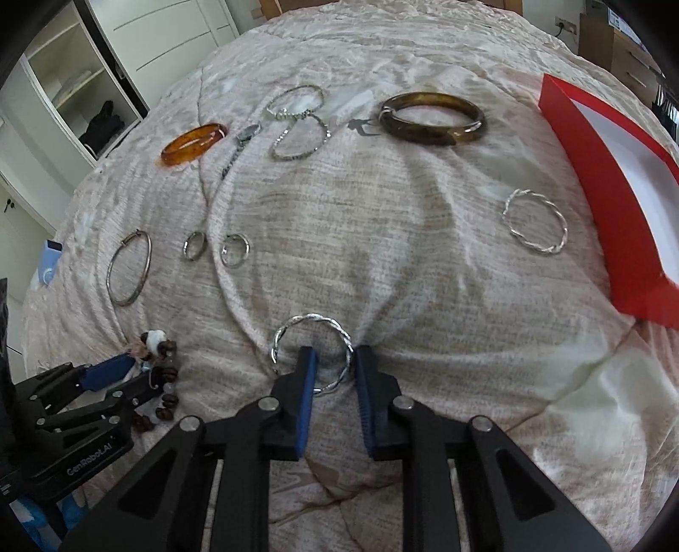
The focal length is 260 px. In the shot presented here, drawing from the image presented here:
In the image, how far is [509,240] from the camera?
0.097 metres

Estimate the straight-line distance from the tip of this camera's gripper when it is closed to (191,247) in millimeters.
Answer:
115

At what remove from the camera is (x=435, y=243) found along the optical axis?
105 millimetres

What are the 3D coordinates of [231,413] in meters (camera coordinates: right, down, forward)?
(-0.047, 0.057, 0.100)

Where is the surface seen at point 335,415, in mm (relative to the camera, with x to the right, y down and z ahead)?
(0, 48, 88)

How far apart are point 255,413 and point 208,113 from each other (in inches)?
14.17

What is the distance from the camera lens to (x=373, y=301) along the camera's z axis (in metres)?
0.101

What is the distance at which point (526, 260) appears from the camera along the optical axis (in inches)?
3.59

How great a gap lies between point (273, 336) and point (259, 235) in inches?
2.18

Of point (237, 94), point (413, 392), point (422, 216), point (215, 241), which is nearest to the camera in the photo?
point (413, 392)

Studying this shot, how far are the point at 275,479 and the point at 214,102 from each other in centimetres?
43.1

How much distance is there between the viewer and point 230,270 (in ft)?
0.425

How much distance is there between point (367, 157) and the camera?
135 millimetres

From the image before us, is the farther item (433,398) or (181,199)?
(181,199)

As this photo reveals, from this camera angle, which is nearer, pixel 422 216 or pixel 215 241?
pixel 422 216

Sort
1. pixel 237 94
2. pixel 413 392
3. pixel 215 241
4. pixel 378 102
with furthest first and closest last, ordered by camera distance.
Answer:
pixel 237 94
pixel 378 102
pixel 215 241
pixel 413 392

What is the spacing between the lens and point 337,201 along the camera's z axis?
0.126m

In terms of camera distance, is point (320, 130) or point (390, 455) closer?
point (390, 455)

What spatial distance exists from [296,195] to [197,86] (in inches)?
25.67

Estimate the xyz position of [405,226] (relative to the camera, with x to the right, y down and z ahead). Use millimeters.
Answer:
(31, -27, 112)

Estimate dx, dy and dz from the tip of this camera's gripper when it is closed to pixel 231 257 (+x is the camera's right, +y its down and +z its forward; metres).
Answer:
(-0.057, -0.052, 0.003)

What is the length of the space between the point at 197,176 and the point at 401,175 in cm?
15.8

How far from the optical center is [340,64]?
0.770 feet

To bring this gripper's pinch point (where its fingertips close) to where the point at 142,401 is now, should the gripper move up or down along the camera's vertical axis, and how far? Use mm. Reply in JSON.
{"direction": "down", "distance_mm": 32}

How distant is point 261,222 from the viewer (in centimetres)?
13.5

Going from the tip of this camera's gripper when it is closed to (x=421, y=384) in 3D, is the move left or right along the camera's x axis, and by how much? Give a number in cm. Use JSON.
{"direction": "right", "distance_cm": 2.9}

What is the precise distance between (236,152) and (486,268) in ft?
0.641
